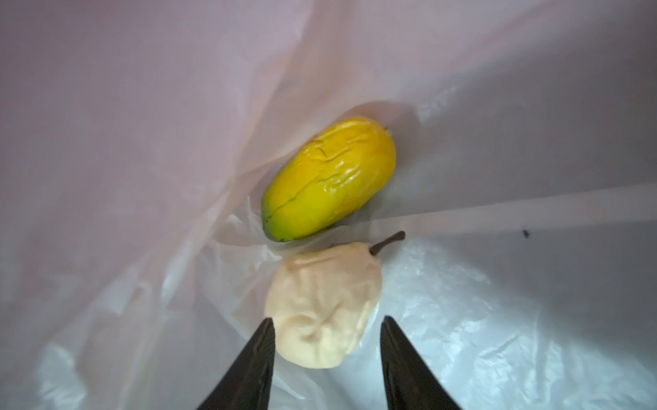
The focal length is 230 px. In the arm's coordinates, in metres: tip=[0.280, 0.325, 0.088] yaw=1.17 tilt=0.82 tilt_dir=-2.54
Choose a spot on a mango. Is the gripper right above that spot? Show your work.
Mango: pixel (338, 169)
Spot straight below the gripper: (376, 292)
Gap right in the picture ≈ -0.016 m
Gap up in the picture ≈ 0.064 m
Picture right, in the arm's axes = (cos(yaw), sin(yaw)) = (cos(1.17), sin(1.17)) = (0.390, 0.921)
Picture up, in the arm's axes = (-sin(yaw), cos(yaw)) = (-0.921, 0.390)
Move = gap right × picture right + gap up × picture up = -0.016 × (0.390, 0.921) + 0.064 × (-0.921, 0.390) = (-0.065, 0.010) m
New position = tip + move = (0.280, 0.325) + (-0.065, 0.010) = (0.215, 0.335) m
Distance to move = √((-0.065)² + 0.010²) = 0.066 m
Lined up (within 0.02 m)? 0.066 ≥ 0.02, so no
